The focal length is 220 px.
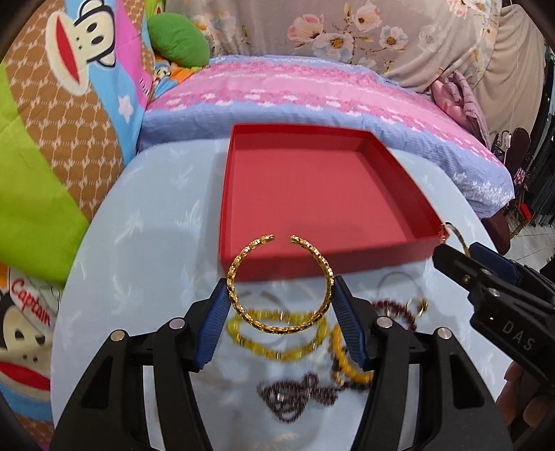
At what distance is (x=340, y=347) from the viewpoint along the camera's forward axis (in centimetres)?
15.4

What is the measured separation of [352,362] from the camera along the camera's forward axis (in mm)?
152

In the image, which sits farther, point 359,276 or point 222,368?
point 359,276

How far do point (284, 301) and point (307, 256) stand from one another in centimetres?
5.2

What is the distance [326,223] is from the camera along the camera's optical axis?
252mm

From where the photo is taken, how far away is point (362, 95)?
0.565 meters

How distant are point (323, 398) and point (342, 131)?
1.233 ft

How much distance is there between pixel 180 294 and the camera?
0.608 ft

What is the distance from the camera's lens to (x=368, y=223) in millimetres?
256

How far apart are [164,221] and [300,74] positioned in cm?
75.0

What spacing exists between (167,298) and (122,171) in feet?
0.918

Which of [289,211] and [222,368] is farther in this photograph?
[289,211]

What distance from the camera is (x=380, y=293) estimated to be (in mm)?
197

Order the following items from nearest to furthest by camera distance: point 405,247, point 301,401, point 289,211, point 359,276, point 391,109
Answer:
point 301,401 < point 405,247 < point 359,276 < point 289,211 < point 391,109

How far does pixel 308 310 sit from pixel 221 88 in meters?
0.551

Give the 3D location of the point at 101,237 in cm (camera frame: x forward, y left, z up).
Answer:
(21.4, 23.0, -1.6)

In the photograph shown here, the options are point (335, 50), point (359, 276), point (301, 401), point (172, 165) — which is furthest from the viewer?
point (335, 50)

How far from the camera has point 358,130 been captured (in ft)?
1.104

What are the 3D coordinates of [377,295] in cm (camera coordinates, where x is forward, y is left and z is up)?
(19.6, -10.2, -7.1)

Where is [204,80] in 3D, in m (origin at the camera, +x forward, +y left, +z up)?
(0.541, 0.230, 0.454)

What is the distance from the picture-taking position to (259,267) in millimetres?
176

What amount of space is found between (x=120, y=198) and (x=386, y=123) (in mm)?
556

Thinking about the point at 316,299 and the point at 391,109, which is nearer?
the point at 316,299
